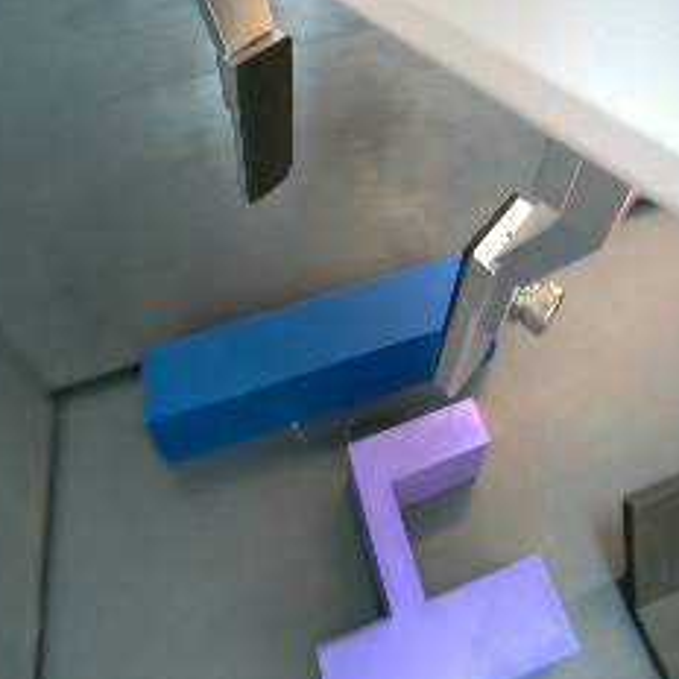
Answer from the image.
Answer this for the image: the point at [449, 203] closer to the camera than the point at [654, 621]? no
Which one's further back, the point at [24, 458] or the point at [674, 560]? Tell me briefly. The point at [24, 458] is the farther one.
Estimate the camera's range to the point at [566, 352]. Tell me briefly. Depth: 0.283 metres.
Any idea how far the point at [370, 267] is from the point at [24, 458]? Tell me briefly. Around 0.220 metres.
For this image, is the point at [10, 264] less than 0.6 metres away from the camera? yes
what depth is the point at [370, 267] at
Tell me briefly. Looks like 0.301 metres.
